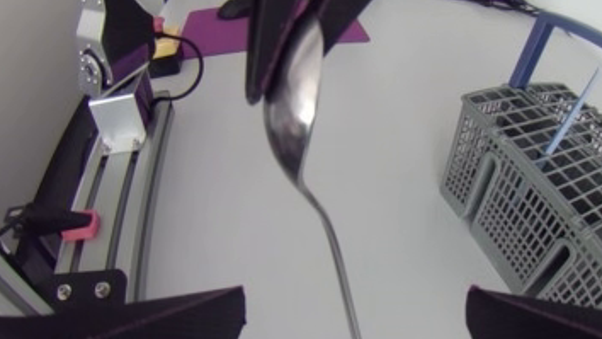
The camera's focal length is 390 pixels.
est. distance the cutlery basket at pixel [580, 200] to the spot at pixel [541, 273] - 72 mm.
the spot at pixel [240, 210] distance from the spot at pixel [439, 213] - 202 mm.
the cutlery basket at pixel [580, 200] camera depth - 224 mm.
distance camera to the spot at pixel [240, 210] - 388 mm.
nearer item, the spot at pixel [267, 22] vs the spot at pixel [58, 99] - The spot at pixel [267, 22].
